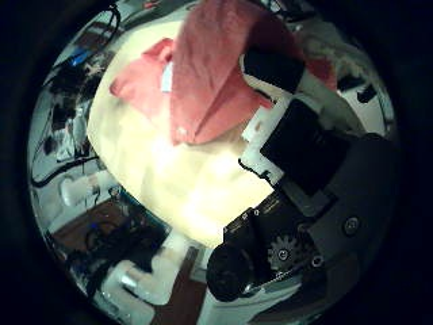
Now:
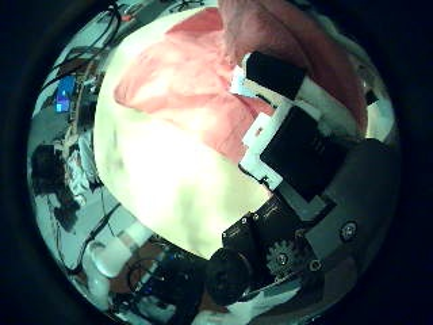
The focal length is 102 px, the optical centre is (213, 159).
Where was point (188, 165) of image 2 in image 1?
[143, 116]
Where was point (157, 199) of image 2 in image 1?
[122, 142]
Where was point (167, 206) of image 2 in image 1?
[126, 147]
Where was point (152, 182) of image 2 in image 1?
[123, 129]
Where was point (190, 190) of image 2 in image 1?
[141, 131]
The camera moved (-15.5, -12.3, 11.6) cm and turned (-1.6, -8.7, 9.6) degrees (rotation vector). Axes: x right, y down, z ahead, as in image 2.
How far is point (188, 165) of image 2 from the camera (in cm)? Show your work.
Match in image 1: (143, 116)
Lens distortion: too large to triangulate
Depth ≈ 18.4 cm
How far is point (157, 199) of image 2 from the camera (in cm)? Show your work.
Match in image 1: (122, 142)
Lens distortion: too large to triangulate
Depth ≈ 23.4 cm
